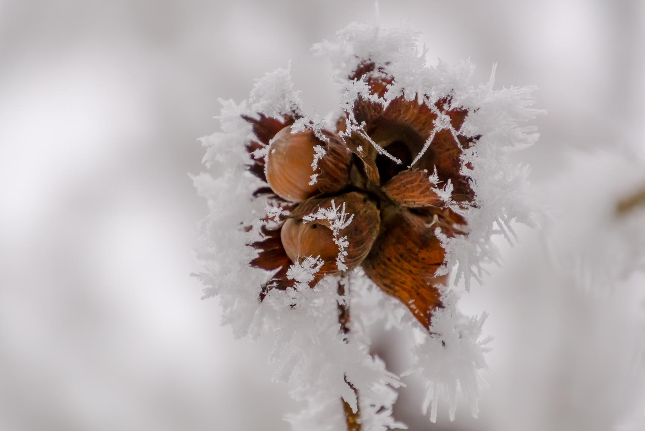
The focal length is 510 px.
### How far off is the brown hazelnut seen at [291, 165] from whoever took this picture? Roughly is fine. Use a full sentence.
The distance between the lens and the brown hazelnut seen at [291, 165] is 0.10 m.

### From this vantage point, how far off is the frozen nut shell seen at [323, 234]? Roughly is fine. Use a full sentence.
The z-distance from the camera to the frozen nut shell seen at [323, 234] is 0.10 m.

### how far away is pixel [222, 248] from the camera in this shot
Roughly is fine. Use a full sentence.
Pixel [222, 248] appears at a camera distance of 0.12 m.

### What distance is there between the frozen nut shell seen at [323, 234] and pixel [332, 316]? Roughly is fine. Use a full sentence.
Between the frozen nut shell seen at [323, 234] and pixel [332, 316], the distance is 0.03 m.

### closer to camera: pixel [412, 189] or pixel [332, 316]? Use a full sentence.
Pixel [412, 189] and pixel [332, 316] differ in depth, and the closer of them is pixel [412, 189].

### Please give distance of the brown hazelnut seen at [291, 165] from pixel [477, 184]. Roughly is fine. Use a full sentence.
The actual distance between the brown hazelnut seen at [291, 165] and pixel [477, 184] is close to 0.04 m.

